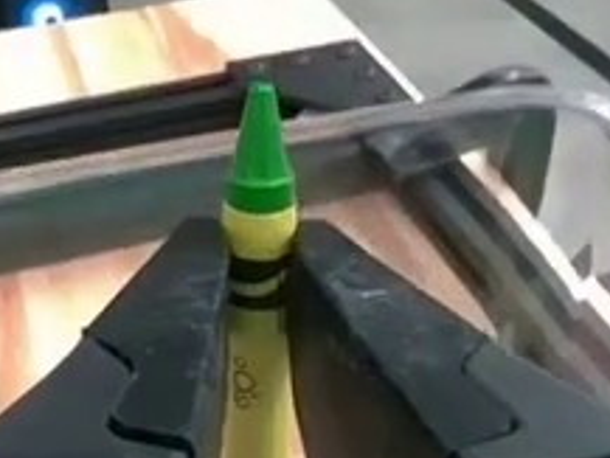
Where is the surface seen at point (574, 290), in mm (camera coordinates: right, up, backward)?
(81, -18, -295)

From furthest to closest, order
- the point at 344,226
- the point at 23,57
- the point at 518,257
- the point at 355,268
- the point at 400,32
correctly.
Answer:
1. the point at 400,32
2. the point at 23,57
3. the point at 344,226
4. the point at 518,257
5. the point at 355,268

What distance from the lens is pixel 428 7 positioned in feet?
7.294

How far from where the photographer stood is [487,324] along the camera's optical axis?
301 millimetres

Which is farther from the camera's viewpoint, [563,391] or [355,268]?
[355,268]

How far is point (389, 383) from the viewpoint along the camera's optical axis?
0.244 ft

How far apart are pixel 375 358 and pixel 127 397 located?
0.021 m

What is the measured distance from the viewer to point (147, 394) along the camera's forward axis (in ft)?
0.217

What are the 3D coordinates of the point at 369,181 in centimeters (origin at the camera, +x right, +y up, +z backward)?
(2.3, 1.8, -34.8)

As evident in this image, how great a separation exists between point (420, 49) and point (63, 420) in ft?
6.743

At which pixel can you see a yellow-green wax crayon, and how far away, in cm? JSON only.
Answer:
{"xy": [251, 248], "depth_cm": 10.2}

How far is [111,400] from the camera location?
65 mm

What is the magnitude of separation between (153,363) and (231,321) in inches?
1.32

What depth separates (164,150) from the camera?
345 mm

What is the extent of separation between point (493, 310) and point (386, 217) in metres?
0.057

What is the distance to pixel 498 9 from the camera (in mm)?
2222

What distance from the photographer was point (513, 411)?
0.068m

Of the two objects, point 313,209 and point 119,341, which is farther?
point 313,209
